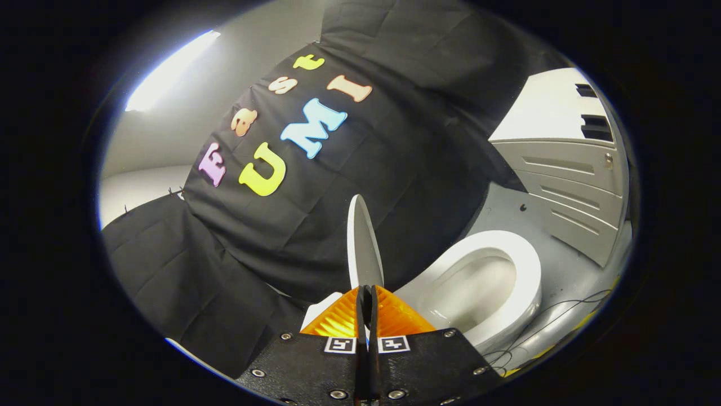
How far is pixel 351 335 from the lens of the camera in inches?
3.24

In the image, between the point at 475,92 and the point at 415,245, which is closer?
the point at 475,92

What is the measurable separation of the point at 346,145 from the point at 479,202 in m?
1.038

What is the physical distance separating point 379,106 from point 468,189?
874 millimetres

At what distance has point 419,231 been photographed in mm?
1149

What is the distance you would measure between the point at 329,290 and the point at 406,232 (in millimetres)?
664

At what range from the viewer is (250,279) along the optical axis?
3.015 feet

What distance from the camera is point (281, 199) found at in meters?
0.959

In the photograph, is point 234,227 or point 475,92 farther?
point 234,227

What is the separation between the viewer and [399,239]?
3.720 ft

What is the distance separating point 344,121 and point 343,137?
0.119 meters

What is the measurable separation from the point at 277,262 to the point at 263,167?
65.3cm

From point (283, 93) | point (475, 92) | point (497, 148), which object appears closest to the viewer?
point (497, 148)

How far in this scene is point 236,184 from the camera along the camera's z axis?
904 millimetres

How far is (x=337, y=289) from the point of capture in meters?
1.092

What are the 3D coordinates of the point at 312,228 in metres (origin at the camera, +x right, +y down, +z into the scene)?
(-0.318, 0.121, 1.015)

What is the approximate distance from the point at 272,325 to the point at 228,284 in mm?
381

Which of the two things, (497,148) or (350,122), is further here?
(350,122)

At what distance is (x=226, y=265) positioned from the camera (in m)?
0.861

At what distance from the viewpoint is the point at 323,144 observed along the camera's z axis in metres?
0.960

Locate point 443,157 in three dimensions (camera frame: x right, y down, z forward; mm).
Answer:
(491, -396, 1087)

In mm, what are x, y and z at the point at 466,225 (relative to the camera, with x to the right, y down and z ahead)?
(718, 126, 1211)

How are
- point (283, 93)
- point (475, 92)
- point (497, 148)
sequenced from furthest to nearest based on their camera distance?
1. point (283, 93)
2. point (475, 92)
3. point (497, 148)
